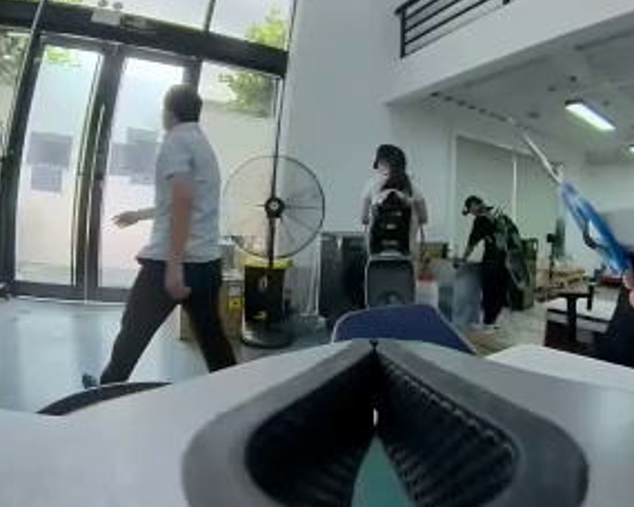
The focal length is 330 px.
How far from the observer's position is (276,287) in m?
3.171

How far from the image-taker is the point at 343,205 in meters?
3.754

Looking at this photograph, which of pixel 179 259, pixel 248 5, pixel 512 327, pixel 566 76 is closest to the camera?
pixel 179 259

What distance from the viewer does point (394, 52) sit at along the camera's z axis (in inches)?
146.48

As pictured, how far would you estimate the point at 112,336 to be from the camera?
2.541 m

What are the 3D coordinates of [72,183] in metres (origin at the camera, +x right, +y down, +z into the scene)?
(-2.368, -0.559, 2.894)

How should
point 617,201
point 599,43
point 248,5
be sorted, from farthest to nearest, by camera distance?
point 617,201 → point 248,5 → point 599,43

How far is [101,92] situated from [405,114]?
3.507m

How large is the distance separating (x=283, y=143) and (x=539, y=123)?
4.156 meters

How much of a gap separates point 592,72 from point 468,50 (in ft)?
4.423

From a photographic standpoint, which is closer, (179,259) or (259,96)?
(179,259)

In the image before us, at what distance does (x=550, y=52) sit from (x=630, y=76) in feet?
4.800

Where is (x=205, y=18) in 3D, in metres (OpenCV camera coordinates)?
(-1.302, -2.458, 3.032)

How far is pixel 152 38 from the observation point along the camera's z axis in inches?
111.81

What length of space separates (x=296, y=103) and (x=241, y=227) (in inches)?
57.25

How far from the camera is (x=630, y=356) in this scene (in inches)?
46.57

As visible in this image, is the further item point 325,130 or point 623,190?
point 623,190

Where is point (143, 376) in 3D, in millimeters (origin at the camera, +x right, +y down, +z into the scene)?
(-1094, 805, 2074)

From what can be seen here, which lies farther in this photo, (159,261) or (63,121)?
(63,121)

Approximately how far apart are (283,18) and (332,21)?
0.597 metres

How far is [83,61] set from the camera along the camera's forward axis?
105.52 inches

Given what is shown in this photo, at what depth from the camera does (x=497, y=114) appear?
4.381m

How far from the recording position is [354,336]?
769mm
